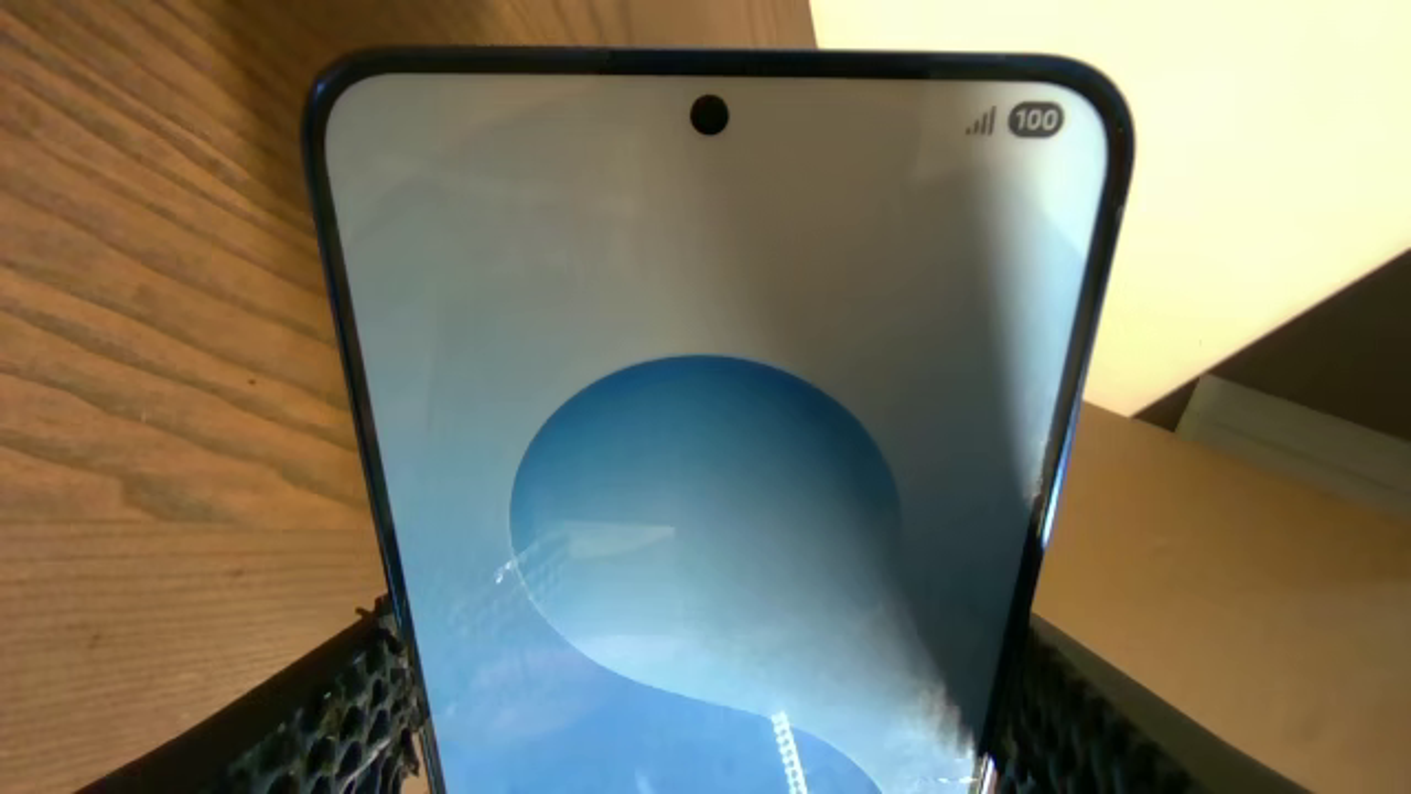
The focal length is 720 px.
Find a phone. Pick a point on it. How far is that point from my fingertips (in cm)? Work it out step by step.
Where the fingertips would meet: at (703, 651), depth ≈ 9.5 cm
Phone: at (717, 272), depth ≈ 6.9 cm
Ahead = object depth - fingertip depth = 6.9 - 9.5 = -2.6 cm
Right of the fingertips ≈ 0.2 cm
Down from the fingertips ≈ -4.6 cm
Distance = √(ahead² + right² + down²) = √((-2.6)² + 0.2² + (-4.6)²) = 5.3 cm
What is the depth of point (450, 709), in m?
0.090
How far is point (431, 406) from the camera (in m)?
0.075
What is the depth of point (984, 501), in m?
0.077
